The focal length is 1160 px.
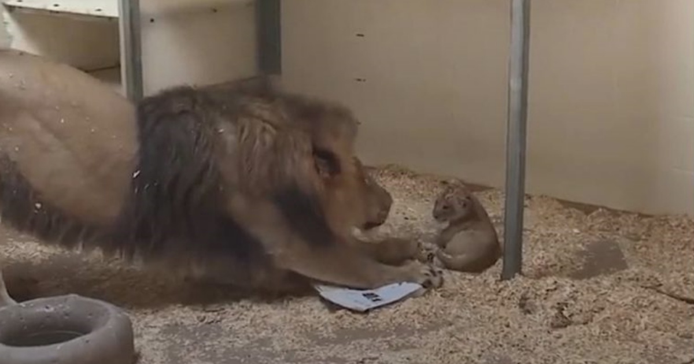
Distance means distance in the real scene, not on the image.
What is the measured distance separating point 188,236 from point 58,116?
0.41m

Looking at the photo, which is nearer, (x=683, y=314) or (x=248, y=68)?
(x=683, y=314)

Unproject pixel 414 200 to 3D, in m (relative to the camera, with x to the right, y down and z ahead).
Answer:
(0.22, 0.06, 3.76)

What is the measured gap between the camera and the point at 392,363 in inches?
97.2

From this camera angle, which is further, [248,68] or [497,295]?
[248,68]

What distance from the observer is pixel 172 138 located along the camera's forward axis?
2.75 metres

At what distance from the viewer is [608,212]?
3.60 m

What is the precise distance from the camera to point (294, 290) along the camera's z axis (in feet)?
9.50

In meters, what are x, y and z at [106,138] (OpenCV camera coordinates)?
(-0.56, -0.10, 2.71)

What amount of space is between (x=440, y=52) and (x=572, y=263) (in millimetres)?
1113

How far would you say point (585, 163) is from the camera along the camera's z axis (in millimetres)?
3707

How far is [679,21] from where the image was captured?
3.39 meters

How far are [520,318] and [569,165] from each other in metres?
1.16

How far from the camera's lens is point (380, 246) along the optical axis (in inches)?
119

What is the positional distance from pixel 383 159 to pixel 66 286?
152cm

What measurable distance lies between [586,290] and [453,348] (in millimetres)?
458

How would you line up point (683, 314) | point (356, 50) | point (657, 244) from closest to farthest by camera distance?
point (683, 314) → point (657, 244) → point (356, 50)

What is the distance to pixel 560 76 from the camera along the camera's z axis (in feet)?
12.1

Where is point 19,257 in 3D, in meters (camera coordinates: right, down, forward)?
(-0.91, 0.21, 3.24)

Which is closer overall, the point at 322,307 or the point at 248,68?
the point at 322,307

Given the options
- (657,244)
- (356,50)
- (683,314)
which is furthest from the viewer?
(356,50)

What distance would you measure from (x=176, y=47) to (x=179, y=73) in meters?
0.10

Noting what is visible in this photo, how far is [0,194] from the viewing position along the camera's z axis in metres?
2.66
